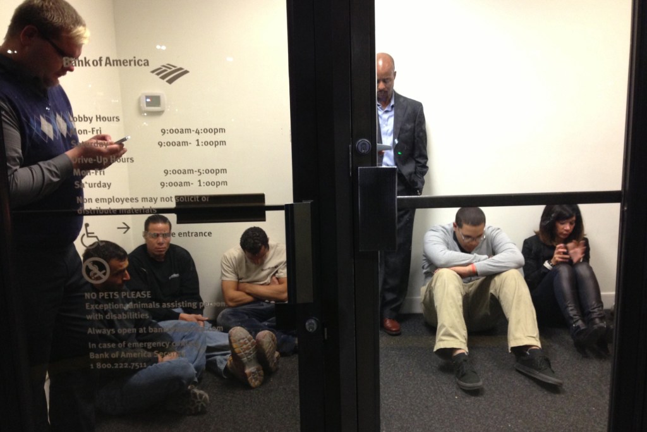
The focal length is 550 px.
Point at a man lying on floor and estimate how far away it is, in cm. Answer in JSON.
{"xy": [145, 345], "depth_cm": 294.9}
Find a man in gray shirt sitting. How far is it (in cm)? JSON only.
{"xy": [479, 295], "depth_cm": 295.8}
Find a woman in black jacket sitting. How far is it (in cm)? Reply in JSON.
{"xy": [565, 277], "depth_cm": 294.9}
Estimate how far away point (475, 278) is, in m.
2.960
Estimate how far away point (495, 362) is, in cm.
298.3
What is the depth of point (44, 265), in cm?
288.5
